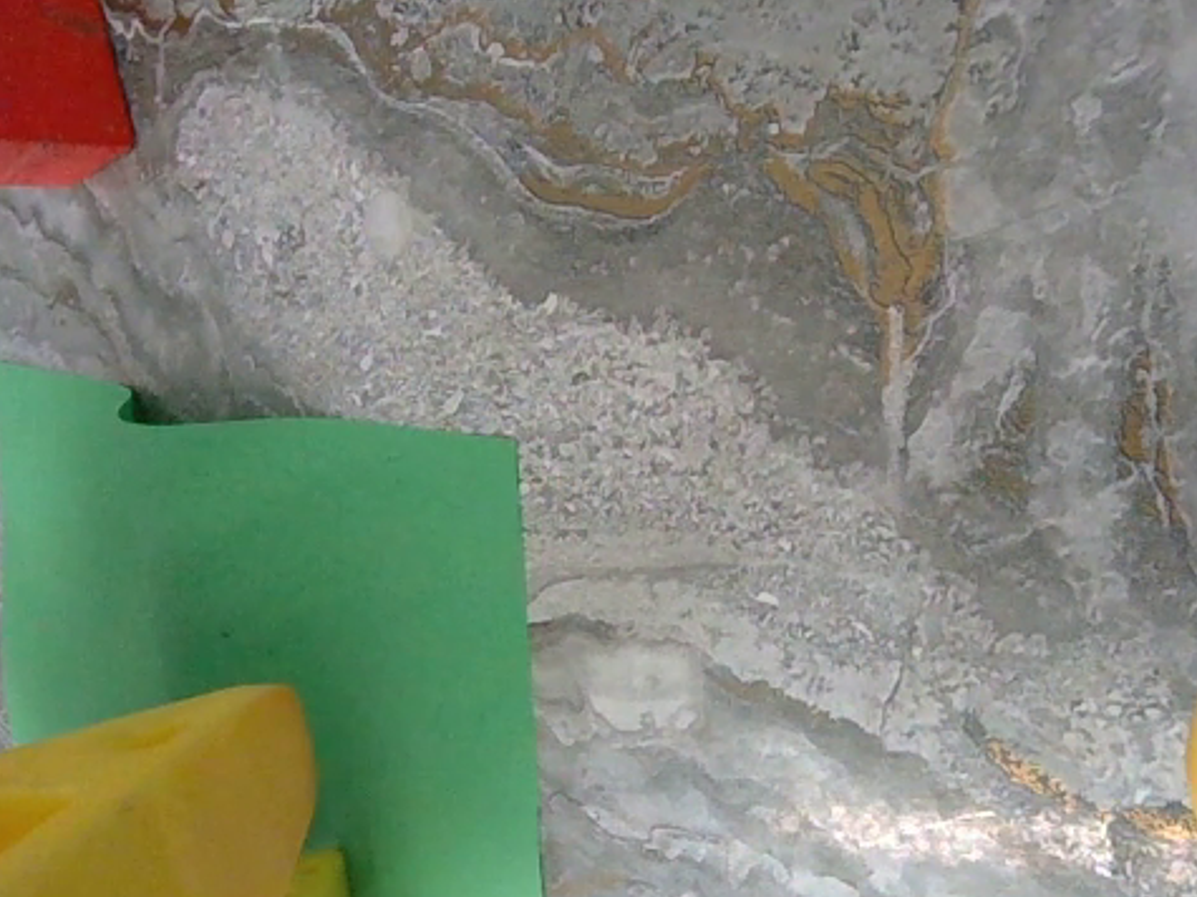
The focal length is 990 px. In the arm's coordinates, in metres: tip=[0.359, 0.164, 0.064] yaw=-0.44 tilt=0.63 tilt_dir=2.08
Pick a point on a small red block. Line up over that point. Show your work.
Small red block: pixel (28, 109)
Spot straight below the gripper: (930, 586)
Gap right in the image ≈ -0.177 m
Gap up in the image ≈ 0.079 m
Image right, in the arm's axes = (cos(yaw), sin(yaw)) = (cos(-0.44), sin(-0.44)) = (0.905, -0.426)
Image up, in the arm's axes = (-sin(yaw), cos(yaw)) = (0.426, 0.905)
Move = gap right · image right + gap up · image up = -0.177 · (0.905, -0.426) + 0.079 · (0.426, 0.905) = (-0.127, 0.147) m
Target = tip + move = (0.359, 0.164) + (-0.127, 0.147) = (0.232, 0.311) m
Distance to move = √((-0.127)² + 0.147²) = 0.194 m
Lined up before the move (within 0.02 m)? 0.194 ≥ 0.02, so no
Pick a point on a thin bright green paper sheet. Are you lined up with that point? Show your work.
Thin bright green paper sheet: pixel (331, 558)
Spot straight below the gripper: (930, 586)
Gap right in the image ≈ -0.125 m
Gap up in the image ≈ -0.012 m (as if seen from straight overhead; perspective puts the point's pixel above the landing spot)
Image right, in the arm's axes = (cos(yaw), sin(yaw)) = (cos(-0.44), sin(-0.44)) = (0.905, -0.426)
Image up, in the arm's axes = (-sin(yaw), cos(yaw)) = (0.426, 0.905)
Move = gap right · image right + gap up · image up = -0.125 · (0.905, -0.426) + (-0.012) · (0.426, 0.905) = (-0.118, 0.042) m
Target = tip + move = (0.359, 0.164) + (-0.118, 0.042) = (0.241, 0.206) m
Distance to move = √((-0.118)² + 0.042²) = 0.125 m
Lined up (within 0.02 m)? 0.125 ≥ 0.02, so no
